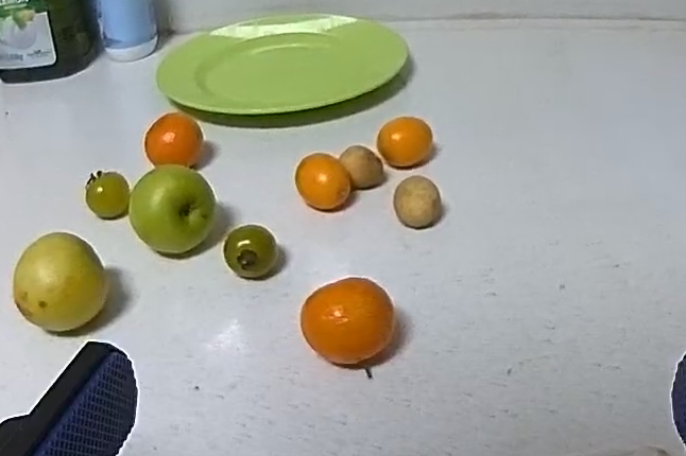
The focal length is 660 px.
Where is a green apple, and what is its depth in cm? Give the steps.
Position in the image: (173, 207)
Opposite edges: (141, 177), (206, 242)
Span in pixels = √((206 − 141)² + (242 − 177)²) = 92 px
Actual span ≈ 5.1 cm
Distance = focal length × actual span / span in pixels = 660 × 5.1 / 92 = 36.6 cm
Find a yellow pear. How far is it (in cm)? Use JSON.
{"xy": [58, 282], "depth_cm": 27.7}
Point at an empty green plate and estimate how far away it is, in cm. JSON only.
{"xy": [283, 67], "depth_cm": 57.7}
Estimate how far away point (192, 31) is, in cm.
69.0
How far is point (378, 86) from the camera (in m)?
0.51
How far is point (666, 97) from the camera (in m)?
0.52
